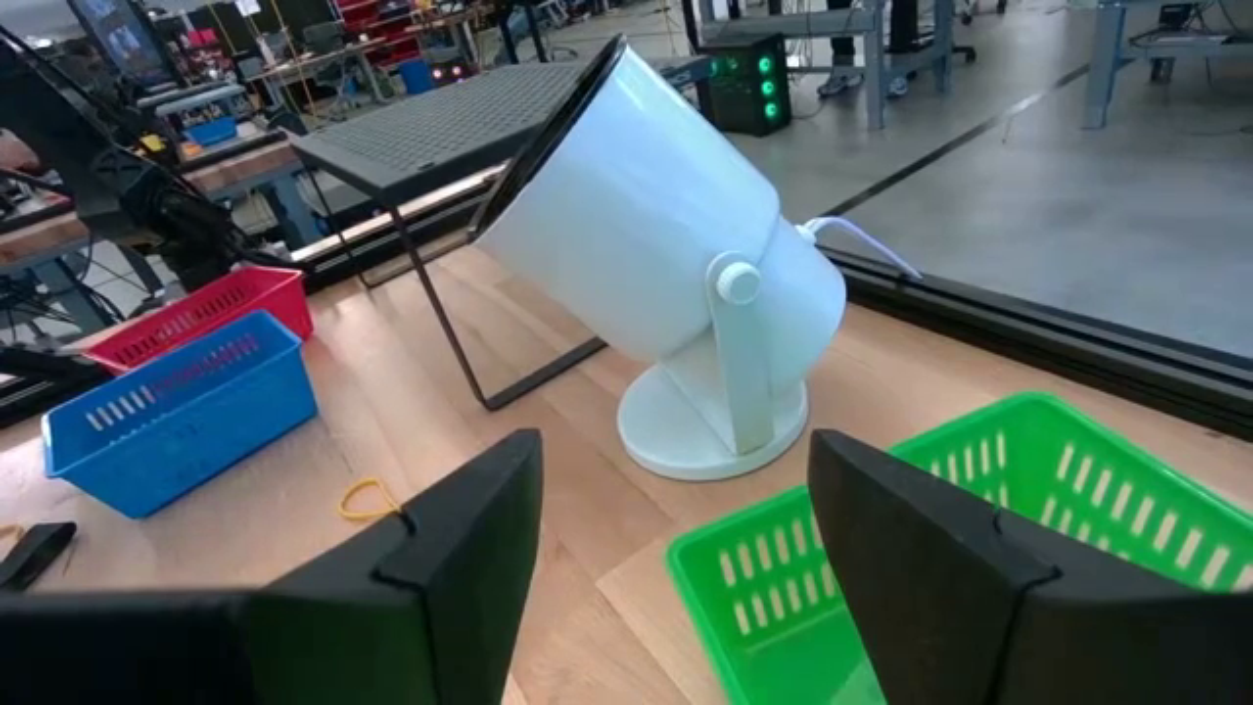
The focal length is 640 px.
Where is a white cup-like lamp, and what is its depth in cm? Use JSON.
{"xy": [629, 218], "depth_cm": 23.5}
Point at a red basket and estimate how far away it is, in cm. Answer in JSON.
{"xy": [192, 312], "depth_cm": 57.7}
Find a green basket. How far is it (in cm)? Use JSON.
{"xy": [1024, 451], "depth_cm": 23.5}
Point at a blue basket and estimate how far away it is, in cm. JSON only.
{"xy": [163, 427], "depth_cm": 38.4}
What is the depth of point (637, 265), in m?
0.245
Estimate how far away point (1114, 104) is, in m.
2.542
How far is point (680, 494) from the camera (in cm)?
31.0
